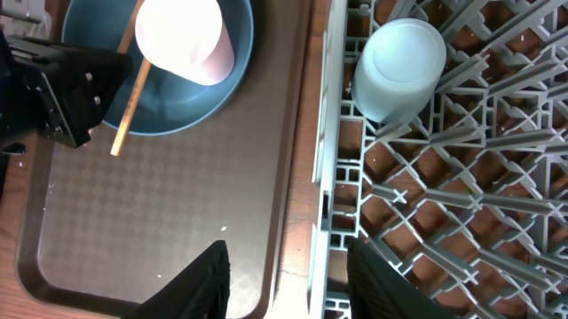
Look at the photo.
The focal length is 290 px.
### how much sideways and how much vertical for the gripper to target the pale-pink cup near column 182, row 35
3.3 inches left, then 2.5 inches up

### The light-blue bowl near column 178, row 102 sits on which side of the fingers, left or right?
Left

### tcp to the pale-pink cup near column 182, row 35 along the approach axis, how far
7.4 inches

